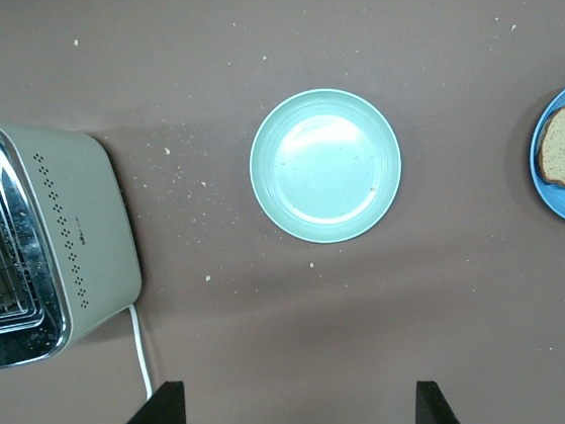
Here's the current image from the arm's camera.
### Would the toaster survive a crop that discards the left half of the image?
1: no
2: yes
1

### Is less or more of the toaster found on the photo's right half than on its left half?
1: more
2: less
2

